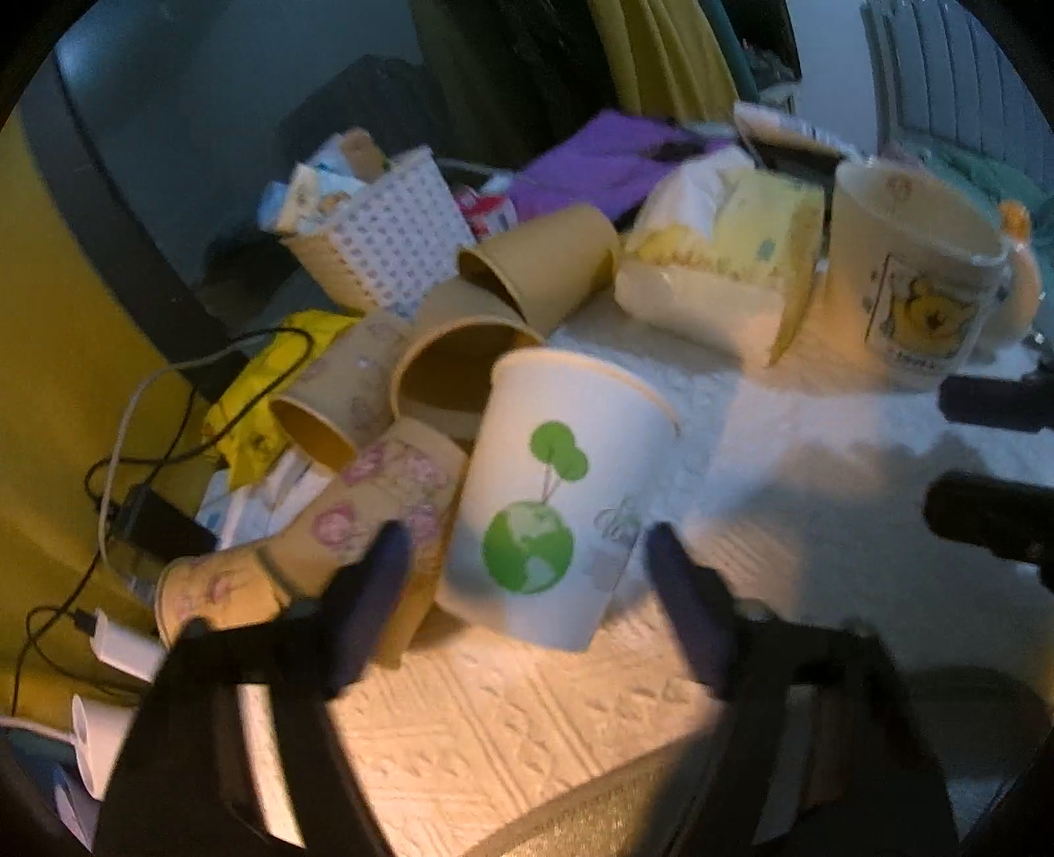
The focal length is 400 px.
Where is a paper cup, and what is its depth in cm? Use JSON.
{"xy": [576, 436], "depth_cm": 11.0}
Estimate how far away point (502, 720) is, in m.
0.120
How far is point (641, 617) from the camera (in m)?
0.129
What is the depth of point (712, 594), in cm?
8.0
